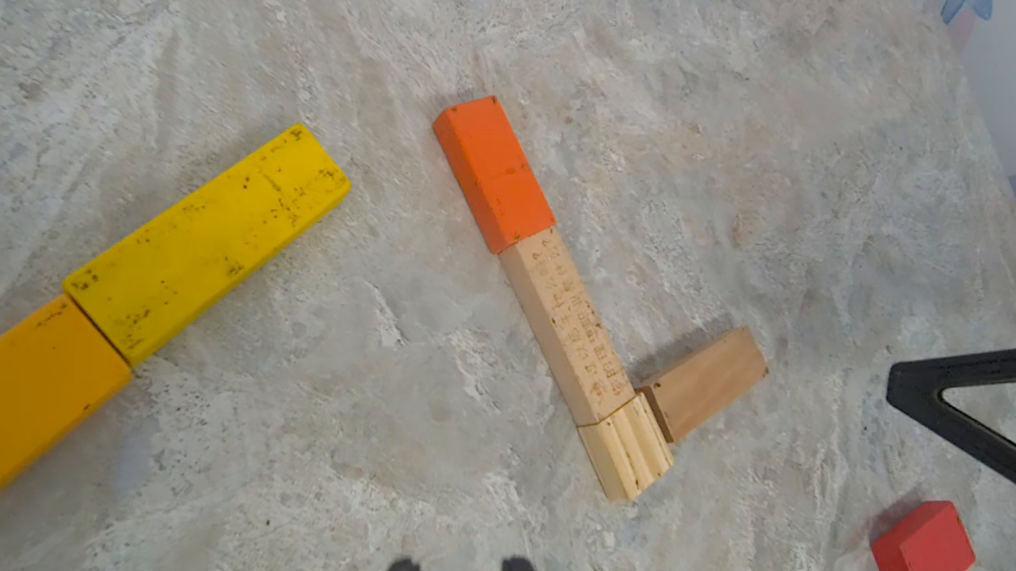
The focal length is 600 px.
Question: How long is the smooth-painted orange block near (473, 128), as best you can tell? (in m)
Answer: 0.059 metres.

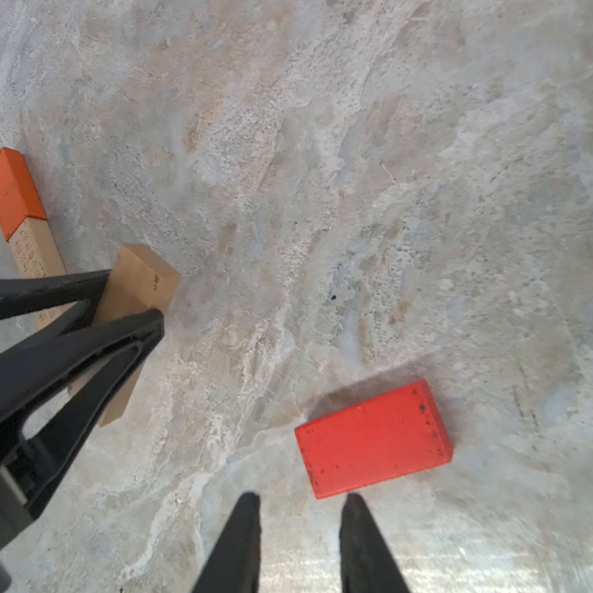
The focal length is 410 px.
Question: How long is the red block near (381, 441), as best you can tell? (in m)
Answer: 0.062 metres.

